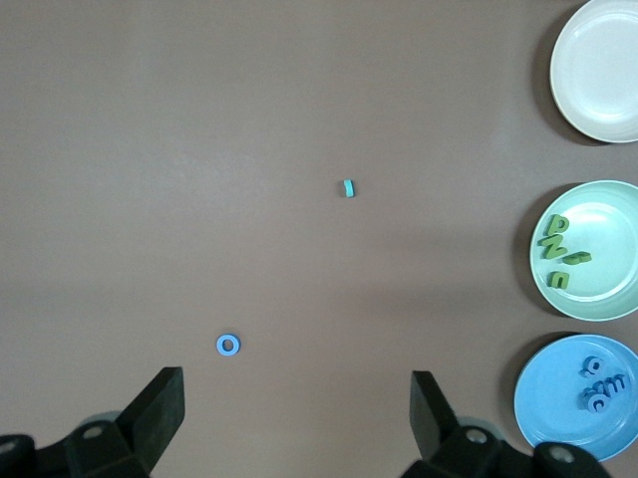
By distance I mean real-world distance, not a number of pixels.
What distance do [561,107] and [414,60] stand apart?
215 millimetres

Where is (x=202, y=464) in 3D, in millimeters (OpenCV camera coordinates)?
(-182, 338, 585)

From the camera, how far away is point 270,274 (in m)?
0.56

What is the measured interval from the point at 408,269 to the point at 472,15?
0.37 meters

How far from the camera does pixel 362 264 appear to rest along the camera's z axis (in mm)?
561

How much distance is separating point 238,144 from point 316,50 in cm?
17.1

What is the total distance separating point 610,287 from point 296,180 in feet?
1.59

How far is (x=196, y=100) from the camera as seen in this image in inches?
21.29

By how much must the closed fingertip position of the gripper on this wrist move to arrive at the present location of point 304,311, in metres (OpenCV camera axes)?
(-0.015, 0.037, 0.402)

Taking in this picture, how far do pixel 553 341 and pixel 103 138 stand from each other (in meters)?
0.72

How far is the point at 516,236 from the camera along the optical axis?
558 mm

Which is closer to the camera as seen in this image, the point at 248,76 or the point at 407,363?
the point at 248,76

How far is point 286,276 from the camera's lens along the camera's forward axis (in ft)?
1.84

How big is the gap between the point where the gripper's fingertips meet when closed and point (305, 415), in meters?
0.46

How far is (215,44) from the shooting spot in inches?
21.04

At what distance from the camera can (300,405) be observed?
1.895 ft

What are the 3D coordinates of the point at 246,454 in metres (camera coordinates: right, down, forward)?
(-0.115, 0.322, 0.584)

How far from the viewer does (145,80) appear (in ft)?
1.77

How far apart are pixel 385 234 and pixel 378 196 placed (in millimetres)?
55

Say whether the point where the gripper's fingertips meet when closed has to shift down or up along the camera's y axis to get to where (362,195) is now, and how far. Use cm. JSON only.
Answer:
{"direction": "up", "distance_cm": 13.0}

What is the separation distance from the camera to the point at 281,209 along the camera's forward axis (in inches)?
21.82

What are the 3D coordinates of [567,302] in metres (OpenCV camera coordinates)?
(0.354, 0.085, 0.552)

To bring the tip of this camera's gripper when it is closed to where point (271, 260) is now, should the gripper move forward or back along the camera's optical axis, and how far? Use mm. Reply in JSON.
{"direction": "forward", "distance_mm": 396}
